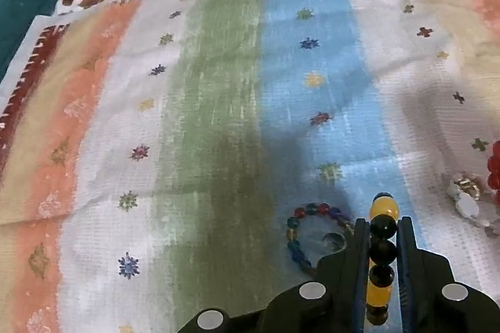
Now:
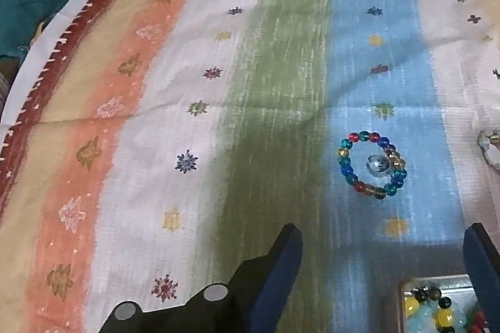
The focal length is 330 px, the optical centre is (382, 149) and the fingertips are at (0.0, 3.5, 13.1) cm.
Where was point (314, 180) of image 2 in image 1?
[264, 275]
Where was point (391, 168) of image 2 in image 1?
[347, 245]
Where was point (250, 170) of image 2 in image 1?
[193, 272]
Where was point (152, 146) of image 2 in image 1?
[92, 252]
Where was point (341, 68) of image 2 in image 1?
[277, 124]
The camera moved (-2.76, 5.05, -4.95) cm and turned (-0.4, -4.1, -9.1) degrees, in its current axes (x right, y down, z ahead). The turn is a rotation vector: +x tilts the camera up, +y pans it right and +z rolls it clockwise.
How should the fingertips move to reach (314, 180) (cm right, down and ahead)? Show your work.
Same point in image 1: (264, 275)
Lens distortion: too large to triangulate
Depth by eye ~ 27.7 cm
Right of the camera = (x - centre x) * depth / focal length = (314 - 382) * 27.7 / 330 = -5.7 cm
Down from the camera = (y - centre y) * depth / focal length = (180 - 149) * 27.7 / 330 = 2.6 cm
From the fingertips = (right, down, depth) - fingertips = (-5.7, 2.6, 27.7) - (0.0, 3.5, 13.1) = (-5.7, -0.9, 14.6) cm
Is that point where the fingertips would close? no
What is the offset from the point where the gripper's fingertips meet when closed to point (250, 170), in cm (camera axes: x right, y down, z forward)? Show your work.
Same point in image 1: (193, 272)
Lens distortion: too large to triangulate
Depth by eye ~ 27.1 cm
Right of the camera ~ -11.5 cm
Down from the camera ~ 1.9 cm
From the fingertips = (right, down, depth) - fingertips = (-11.5, 1.9, 27.1) - (0.0, 3.5, 13.1) = (-11.5, -1.6, 14.0) cm
Is that point where the fingertips would close? no
